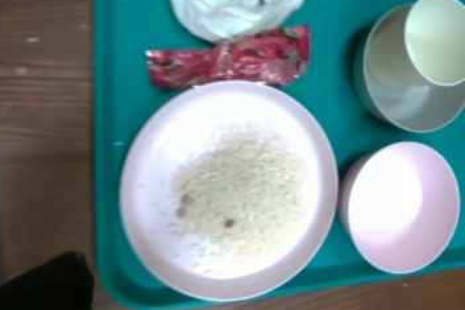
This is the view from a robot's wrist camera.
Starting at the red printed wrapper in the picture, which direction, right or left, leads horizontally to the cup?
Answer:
right
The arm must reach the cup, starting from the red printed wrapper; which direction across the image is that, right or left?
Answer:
right
